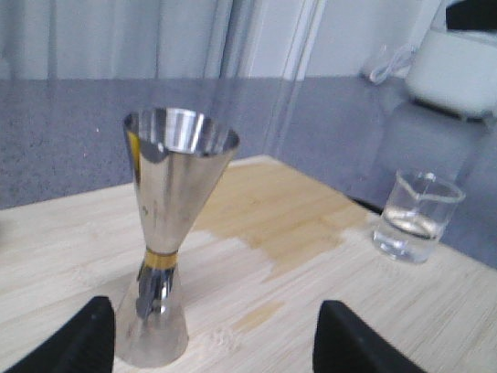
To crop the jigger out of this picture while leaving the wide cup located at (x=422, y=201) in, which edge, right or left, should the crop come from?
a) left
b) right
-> a
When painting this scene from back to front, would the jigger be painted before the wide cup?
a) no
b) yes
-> a
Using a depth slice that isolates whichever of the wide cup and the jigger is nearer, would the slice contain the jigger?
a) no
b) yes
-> b
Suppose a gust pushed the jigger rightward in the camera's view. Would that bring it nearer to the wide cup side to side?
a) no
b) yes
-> b
